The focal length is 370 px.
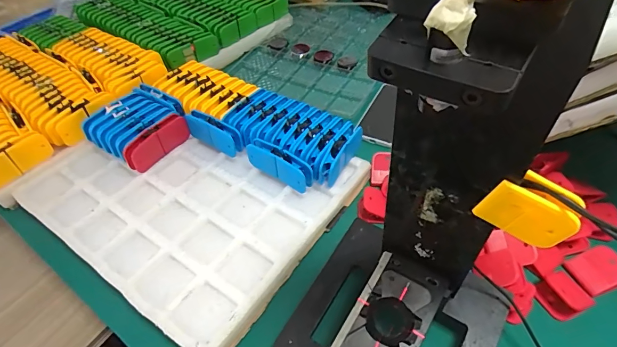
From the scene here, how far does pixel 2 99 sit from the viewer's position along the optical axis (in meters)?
0.662

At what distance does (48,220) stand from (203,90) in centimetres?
30.9

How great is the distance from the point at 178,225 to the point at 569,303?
1.624ft

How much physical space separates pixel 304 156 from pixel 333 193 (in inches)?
2.68

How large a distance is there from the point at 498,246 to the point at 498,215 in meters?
0.212

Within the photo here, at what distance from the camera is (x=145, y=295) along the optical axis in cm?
43.6

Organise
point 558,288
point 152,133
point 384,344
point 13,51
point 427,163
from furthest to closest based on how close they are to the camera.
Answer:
point 13,51, point 152,133, point 558,288, point 384,344, point 427,163

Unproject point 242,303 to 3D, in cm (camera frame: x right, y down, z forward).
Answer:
(-7.6, 15.0, 42.7)

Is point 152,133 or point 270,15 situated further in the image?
point 270,15

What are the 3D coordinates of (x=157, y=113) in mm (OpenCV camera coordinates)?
(-247, -99, 610)

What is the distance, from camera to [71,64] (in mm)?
721

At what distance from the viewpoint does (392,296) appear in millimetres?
383

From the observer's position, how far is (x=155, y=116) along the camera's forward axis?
1.967ft

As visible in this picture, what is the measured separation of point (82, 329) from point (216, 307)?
26.5 cm

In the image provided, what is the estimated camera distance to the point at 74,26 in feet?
2.695

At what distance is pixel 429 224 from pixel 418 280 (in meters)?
0.085

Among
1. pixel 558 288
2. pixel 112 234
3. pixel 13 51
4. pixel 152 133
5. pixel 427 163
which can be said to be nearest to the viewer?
pixel 427 163

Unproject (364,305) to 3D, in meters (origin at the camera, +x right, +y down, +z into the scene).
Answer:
(0.056, 0.132, 0.371)

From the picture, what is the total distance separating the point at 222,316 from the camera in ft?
1.389

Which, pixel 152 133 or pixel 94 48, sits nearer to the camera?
pixel 152 133

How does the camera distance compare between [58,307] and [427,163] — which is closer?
[427,163]

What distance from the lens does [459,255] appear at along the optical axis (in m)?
0.341

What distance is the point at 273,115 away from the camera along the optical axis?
0.597 metres
